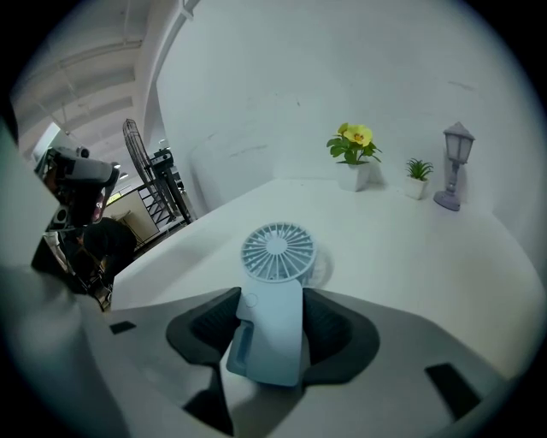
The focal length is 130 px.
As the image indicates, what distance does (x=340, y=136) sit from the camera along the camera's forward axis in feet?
0.78

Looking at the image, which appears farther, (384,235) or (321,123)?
(321,123)

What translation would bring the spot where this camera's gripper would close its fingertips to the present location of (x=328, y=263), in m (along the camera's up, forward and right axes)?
(0.002, 0.037, 0.073)

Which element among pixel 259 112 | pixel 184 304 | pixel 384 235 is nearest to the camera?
pixel 184 304

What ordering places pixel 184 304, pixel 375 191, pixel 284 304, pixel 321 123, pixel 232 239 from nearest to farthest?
1. pixel 184 304
2. pixel 284 304
3. pixel 232 239
4. pixel 375 191
5. pixel 321 123

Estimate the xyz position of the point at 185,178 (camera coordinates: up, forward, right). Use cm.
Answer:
(46.4, 120.4, -94.8)

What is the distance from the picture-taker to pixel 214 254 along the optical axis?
0.19 meters

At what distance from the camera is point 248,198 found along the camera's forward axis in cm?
38.7

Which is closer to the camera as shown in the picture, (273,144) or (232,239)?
(232,239)

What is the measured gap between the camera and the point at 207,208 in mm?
1202

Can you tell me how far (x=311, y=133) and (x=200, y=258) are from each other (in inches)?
17.32

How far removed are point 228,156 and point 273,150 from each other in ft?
0.99

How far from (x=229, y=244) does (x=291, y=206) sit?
15.2 cm

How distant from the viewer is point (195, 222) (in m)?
0.31

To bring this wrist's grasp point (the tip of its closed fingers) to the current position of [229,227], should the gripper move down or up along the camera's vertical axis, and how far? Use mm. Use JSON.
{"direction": "up", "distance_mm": 41}

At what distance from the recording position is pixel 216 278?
0.501ft

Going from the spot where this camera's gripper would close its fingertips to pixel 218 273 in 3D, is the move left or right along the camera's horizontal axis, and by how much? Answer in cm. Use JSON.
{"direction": "left", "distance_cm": 6.7}

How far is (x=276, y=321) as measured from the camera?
0.255 feet

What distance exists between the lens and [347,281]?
0.12 meters

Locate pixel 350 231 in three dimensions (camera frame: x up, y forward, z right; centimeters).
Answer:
(-1.5, 17.9, 11.8)

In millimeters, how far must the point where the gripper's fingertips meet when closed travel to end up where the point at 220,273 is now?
84

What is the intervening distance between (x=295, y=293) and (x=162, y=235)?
9.415ft

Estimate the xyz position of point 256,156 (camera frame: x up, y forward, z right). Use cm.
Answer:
(28.4, 52.5, -7.3)

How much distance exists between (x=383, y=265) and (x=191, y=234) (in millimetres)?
341

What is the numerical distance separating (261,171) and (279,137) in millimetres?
175

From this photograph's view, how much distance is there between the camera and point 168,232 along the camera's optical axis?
6.885 feet

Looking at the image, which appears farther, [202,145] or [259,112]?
[202,145]
